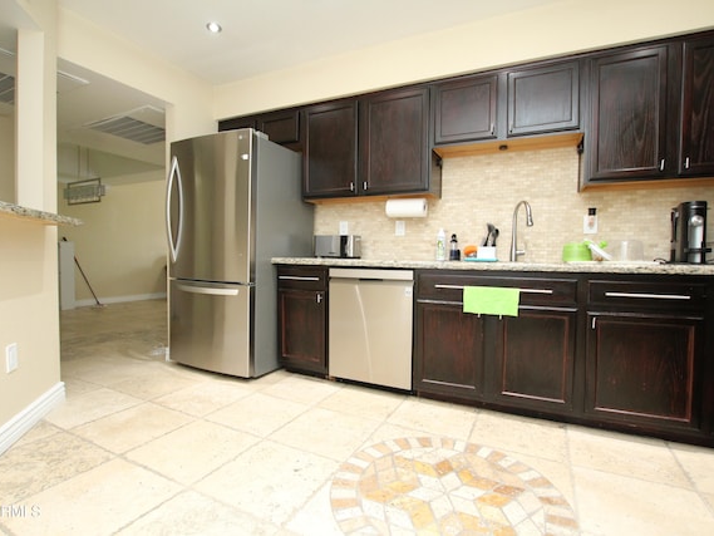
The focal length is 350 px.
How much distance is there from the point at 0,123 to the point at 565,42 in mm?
5174

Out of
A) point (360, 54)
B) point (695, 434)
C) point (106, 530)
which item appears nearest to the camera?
point (106, 530)

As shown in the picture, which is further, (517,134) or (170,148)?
(170,148)

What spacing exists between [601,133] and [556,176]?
0.38m

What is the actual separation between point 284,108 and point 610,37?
2404 millimetres

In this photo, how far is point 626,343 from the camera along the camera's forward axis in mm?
1917

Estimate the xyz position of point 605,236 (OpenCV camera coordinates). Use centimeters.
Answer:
(167, -21, 241)

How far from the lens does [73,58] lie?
94.6 inches

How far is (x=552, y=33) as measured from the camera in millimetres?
2281

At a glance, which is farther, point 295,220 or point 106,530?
point 295,220

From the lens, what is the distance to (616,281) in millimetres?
1922

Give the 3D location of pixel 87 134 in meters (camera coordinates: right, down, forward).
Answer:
(-3.22, -1.58, 4.18)

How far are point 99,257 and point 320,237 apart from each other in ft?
17.0

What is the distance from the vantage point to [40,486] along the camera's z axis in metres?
1.43

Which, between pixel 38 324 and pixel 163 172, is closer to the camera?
pixel 38 324

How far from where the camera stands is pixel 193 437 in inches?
72.8

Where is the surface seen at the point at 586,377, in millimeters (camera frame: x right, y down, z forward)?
(1274, 607, 1989)

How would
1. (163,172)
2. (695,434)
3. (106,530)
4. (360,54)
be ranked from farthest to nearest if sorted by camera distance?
(163,172)
(360,54)
(695,434)
(106,530)

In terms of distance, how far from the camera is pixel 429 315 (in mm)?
2327

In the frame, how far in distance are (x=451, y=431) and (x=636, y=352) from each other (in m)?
1.07

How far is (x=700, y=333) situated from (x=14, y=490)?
10.4 feet

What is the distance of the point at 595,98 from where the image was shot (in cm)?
220

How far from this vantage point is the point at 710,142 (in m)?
2.01
